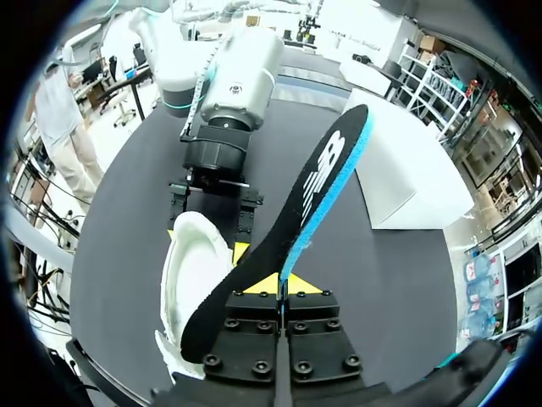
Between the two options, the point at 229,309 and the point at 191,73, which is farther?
the point at 191,73

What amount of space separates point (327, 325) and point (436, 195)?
29.7 cm

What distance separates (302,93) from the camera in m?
0.619

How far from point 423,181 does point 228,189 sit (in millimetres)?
299

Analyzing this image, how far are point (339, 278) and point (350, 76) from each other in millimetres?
1216

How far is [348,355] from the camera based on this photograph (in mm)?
48

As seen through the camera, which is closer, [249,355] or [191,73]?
[249,355]

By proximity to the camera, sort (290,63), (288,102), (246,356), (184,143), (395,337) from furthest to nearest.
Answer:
1. (290,63)
2. (288,102)
3. (184,143)
4. (395,337)
5. (246,356)

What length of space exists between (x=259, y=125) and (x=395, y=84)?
3.439 metres

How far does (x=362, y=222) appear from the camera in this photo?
0.340m

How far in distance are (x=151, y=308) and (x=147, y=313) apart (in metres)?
0.013

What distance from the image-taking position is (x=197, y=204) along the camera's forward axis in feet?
0.985

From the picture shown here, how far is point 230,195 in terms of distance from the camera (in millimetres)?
229

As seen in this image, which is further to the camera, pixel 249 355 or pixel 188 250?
pixel 188 250

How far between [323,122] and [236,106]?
403 mm

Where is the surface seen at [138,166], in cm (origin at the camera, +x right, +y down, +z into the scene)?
(-35.6, -10.3, 32.0)

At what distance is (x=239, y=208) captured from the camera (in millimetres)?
311

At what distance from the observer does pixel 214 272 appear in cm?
20.6

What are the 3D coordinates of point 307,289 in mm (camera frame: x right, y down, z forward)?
(13, 44, 90)

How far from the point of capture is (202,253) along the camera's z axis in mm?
204

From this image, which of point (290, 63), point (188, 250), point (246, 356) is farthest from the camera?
point (290, 63)

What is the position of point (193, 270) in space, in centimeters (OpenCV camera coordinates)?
(-11.8, 8.1, 20.1)

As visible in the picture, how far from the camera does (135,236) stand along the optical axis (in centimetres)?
24.2
